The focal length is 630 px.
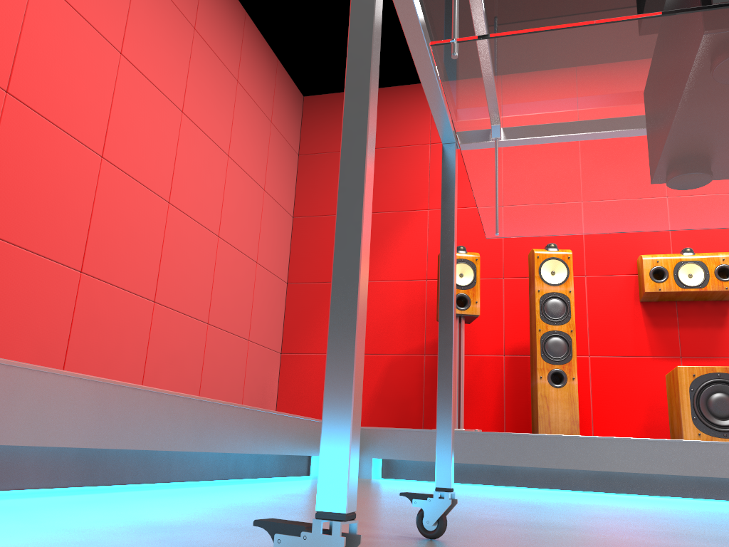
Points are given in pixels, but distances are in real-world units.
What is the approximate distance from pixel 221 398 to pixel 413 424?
121 centimetres

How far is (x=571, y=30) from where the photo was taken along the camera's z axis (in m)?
0.54

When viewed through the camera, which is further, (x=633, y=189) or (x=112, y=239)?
(x=112, y=239)

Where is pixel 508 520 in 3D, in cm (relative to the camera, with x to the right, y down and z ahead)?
(30, 52, 133)

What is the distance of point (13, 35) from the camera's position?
2.21 metres

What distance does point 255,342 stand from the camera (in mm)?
3961

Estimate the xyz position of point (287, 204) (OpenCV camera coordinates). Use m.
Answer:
(-0.55, -0.49, 4.53)

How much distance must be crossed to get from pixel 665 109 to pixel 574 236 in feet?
11.5

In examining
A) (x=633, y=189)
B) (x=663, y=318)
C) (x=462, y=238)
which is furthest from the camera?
(x=462, y=238)

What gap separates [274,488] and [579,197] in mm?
1456

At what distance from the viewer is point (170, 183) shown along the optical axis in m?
3.11

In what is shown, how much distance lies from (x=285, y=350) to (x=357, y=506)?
2890mm

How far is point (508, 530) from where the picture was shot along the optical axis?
3.70ft

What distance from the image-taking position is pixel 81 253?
2.50m

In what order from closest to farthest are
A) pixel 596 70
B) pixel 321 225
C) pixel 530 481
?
1. pixel 596 70
2. pixel 530 481
3. pixel 321 225

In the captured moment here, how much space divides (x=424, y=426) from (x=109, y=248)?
7.22 feet

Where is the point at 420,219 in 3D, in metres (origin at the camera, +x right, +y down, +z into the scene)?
(0.38, -0.37, 4.33)

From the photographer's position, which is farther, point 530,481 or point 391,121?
point 391,121

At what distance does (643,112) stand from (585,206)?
26cm

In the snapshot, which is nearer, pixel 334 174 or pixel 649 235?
pixel 649 235

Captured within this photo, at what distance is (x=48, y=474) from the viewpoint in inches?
59.9

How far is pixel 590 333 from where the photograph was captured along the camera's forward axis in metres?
3.82

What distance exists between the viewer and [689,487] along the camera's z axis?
9.64 ft
